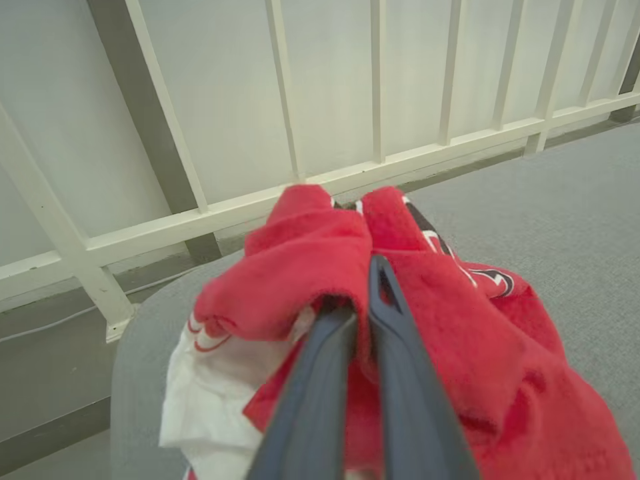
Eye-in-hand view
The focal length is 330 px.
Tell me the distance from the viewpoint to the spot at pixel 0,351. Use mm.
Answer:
Roughly 548 mm from the viewpoint.
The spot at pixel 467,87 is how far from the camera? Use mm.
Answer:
It's 760 mm away.
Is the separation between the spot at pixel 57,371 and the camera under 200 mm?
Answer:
no
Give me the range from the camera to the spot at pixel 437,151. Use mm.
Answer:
I'd estimate 727 mm.
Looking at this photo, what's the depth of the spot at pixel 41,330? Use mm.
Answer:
It's about 576 mm away.
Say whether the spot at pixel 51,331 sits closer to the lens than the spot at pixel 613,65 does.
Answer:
yes
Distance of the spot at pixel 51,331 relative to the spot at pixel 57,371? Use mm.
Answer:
Best guess: 94 mm.
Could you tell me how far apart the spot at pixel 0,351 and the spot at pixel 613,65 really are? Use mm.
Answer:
Approximately 1749 mm.
